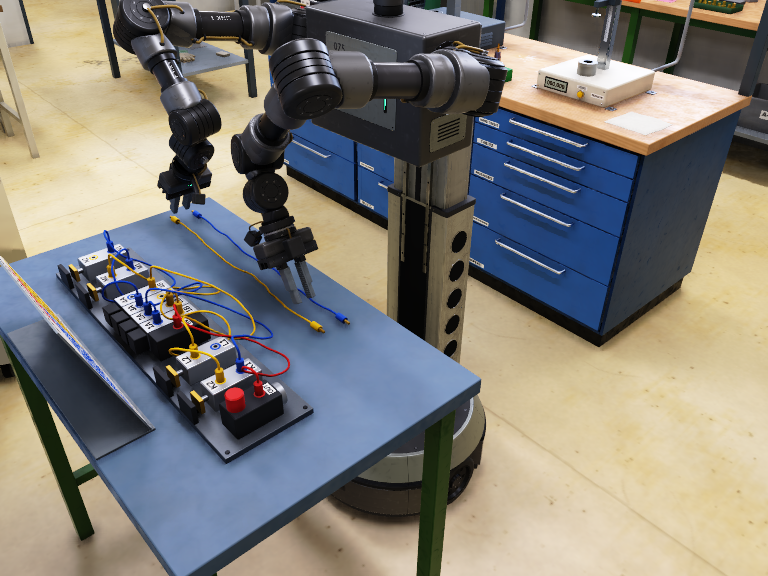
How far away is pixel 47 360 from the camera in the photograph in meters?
1.255

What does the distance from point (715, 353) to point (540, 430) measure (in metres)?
0.871

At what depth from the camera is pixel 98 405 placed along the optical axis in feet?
3.806

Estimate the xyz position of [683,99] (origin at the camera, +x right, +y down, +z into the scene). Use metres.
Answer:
(1.094, -0.688, 2.501)

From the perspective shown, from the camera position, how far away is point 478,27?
1.386 meters

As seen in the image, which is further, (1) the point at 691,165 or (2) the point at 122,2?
(1) the point at 691,165

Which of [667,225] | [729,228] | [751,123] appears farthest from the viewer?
[751,123]

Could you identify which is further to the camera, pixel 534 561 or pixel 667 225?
pixel 667 225

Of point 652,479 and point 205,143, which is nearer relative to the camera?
point 205,143

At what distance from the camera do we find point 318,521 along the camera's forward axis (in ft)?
6.625

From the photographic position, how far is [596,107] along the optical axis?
7.945ft

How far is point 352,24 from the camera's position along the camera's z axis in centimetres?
140.8

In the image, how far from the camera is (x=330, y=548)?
1945mm

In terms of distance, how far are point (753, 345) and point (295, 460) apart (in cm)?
230.6

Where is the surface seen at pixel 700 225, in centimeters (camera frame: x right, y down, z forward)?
(130.7, -25.8, 282.9)

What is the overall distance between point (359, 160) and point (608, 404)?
164.4 centimetres

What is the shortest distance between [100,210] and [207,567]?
306.8cm

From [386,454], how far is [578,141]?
62.98 inches

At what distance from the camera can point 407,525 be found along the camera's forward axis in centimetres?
201.1

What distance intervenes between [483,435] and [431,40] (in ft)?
3.976

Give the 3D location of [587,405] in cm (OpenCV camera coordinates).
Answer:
(72.3, 41.7, 243.3)

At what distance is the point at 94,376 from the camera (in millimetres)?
1221

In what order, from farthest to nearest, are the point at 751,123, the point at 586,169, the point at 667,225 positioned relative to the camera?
the point at 751,123 → the point at 667,225 → the point at 586,169
